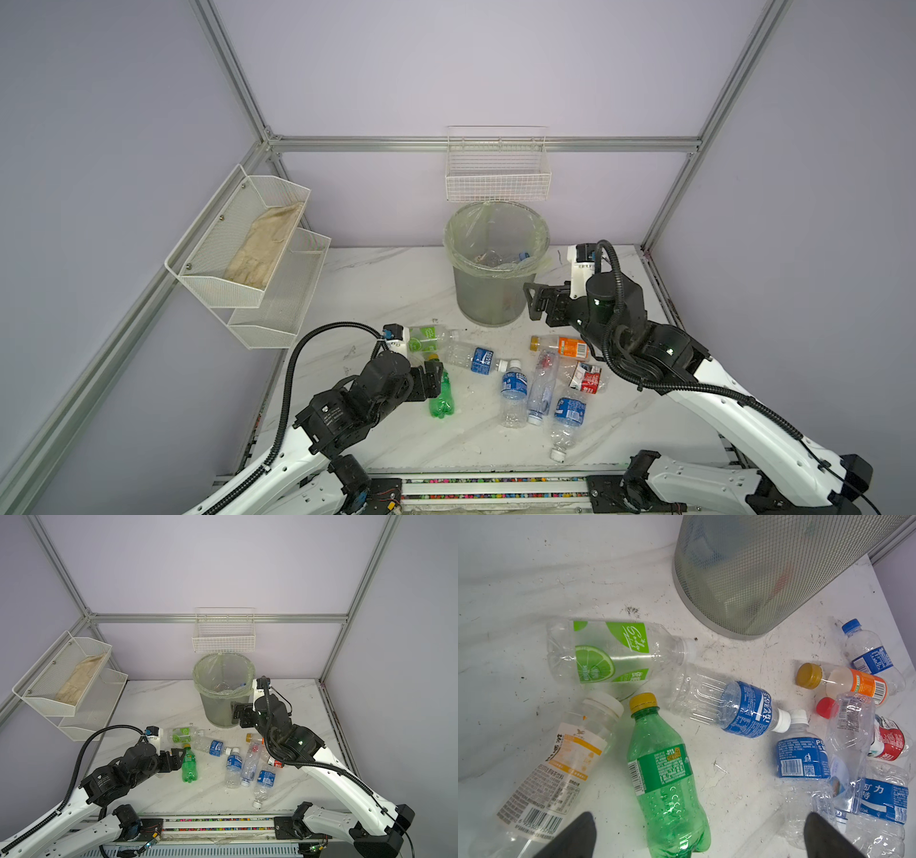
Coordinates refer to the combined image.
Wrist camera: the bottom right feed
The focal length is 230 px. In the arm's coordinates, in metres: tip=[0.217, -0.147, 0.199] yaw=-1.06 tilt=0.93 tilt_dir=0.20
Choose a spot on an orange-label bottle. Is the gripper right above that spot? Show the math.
Orange-label bottle: at (857, 683)
Spot straight below the gripper: (643, 812)
Error right in the picture ~ 0.327 m
Error up in the picture ~ 0.171 m
Picture right, in the arm's axes = (cos(yaw), sin(yaw)) = (cos(-1.06), sin(-1.06)) = (0.489, -0.872)
Picture up, in the arm's axes = (-sin(yaw), cos(yaw)) = (0.872, 0.489)
Move = error right * picture right + error up * picture up = 0.327 * (0.489, -0.872) + 0.171 * (0.872, 0.489) = (0.309, -0.202) m
Target = tip + move = (0.217, -0.147) + (0.309, -0.202) = (0.526, -0.349) m
Length of the move = sqrt(0.309**2 + (-0.202)**2) = 0.369 m
Lined up (within 0.02 m)? 0.369 >= 0.02, so no
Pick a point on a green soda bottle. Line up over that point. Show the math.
Green soda bottle: at (664, 788)
Spot straight below the gripper: (643, 812)
Error right in the picture ~ 0.014 m
Error up in the picture ~ 0.019 m
Picture right, in the arm's axes = (cos(yaw), sin(yaw)) = (cos(-1.06), sin(-1.06)) = (0.489, -0.872)
Picture up, in the arm's axes = (-sin(yaw), cos(yaw)) = (0.872, 0.489)
Move = error right * picture right + error up * picture up = 0.014 * (0.489, -0.872) + 0.019 * (0.872, 0.489) = (0.023, -0.003) m
Target = tip + move = (0.217, -0.147) + (0.023, -0.003) = (0.240, -0.150) m
Length of the move = sqrt(0.023**2 + (-0.003)**2) = 0.023 m
Lined up already (within 0.02 m)? 0.023 >= 0.02, so no
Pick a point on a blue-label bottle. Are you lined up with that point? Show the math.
Blue-label bottle: at (748, 711)
Spot straight below the gripper: (643, 812)
Error right in the picture ~ 0.111 m
Error up in the picture ~ 0.100 m
Picture right, in the arm's axes = (cos(yaw), sin(yaw)) = (cos(-1.06), sin(-1.06)) = (0.489, -0.872)
Picture up, in the arm's axes = (-sin(yaw), cos(yaw)) = (0.872, 0.489)
Move = error right * picture right + error up * picture up = 0.111 * (0.489, -0.872) + 0.100 * (0.872, 0.489) = (0.141, -0.048) m
Target = tip + move = (0.217, -0.147) + (0.141, -0.048) = (0.358, -0.195) m
Length of the move = sqrt(0.141**2 + (-0.048)**2) = 0.149 m
Lined up (within 0.02 m)? 0.149 >= 0.02, so no
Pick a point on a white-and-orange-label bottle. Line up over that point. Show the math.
White-and-orange-label bottle: at (560, 771)
Spot straight below the gripper: (643, 812)
Error right in the picture ~ -0.073 m
Error up in the picture ~ 0.032 m
Picture right, in the arm's axes = (cos(yaw), sin(yaw)) = (cos(-1.06), sin(-1.06)) = (0.489, -0.872)
Picture up, in the arm's axes = (-sin(yaw), cos(yaw)) = (0.872, 0.489)
Move = error right * picture right + error up * picture up = -0.073 * (0.489, -0.872) + 0.032 * (0.872, 0.489) = (-0.008, 0.079) m
Target = tip + move = (0.217, -0.147) + (-0.008, 0.079) = (0.209, -0.068) m
Length of the move = sqrt((-0.008)**2 + 0.079**2) = 0.079 m
Lined up already (within 0.02 m)? 0.079 >= 0.02, so no
